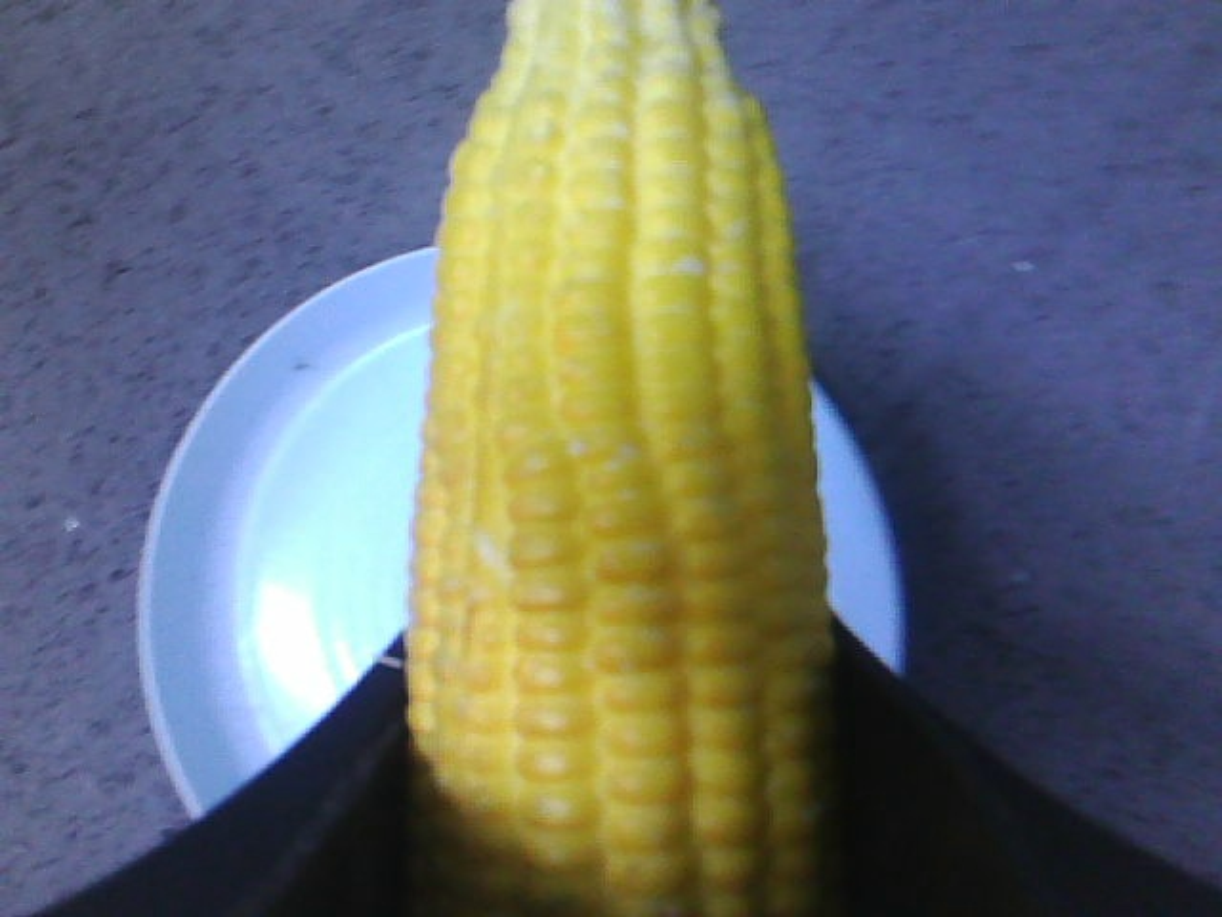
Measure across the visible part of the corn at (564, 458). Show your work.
True span ≈ 3.9 cm
Opposite edges: (424, 458), (816, 458)
Apparent span = 816 - 424 = 392 px
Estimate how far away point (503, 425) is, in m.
0.086
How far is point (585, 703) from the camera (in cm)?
7.8
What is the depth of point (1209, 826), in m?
0.223
